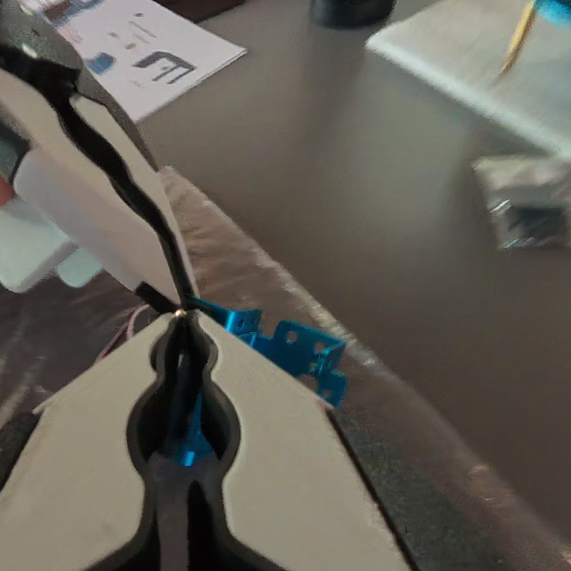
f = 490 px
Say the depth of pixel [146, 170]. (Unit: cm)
roughly 18.8 centimetres
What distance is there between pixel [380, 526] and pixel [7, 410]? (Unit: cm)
roughly 18.5 centimetres
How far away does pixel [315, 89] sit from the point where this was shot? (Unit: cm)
roughly 33.7 centimetres
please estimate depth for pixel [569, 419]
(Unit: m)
roughly 0.198 metres
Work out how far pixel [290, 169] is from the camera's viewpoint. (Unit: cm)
roughly 29.0 centimetres
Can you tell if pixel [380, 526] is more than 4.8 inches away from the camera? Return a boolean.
false
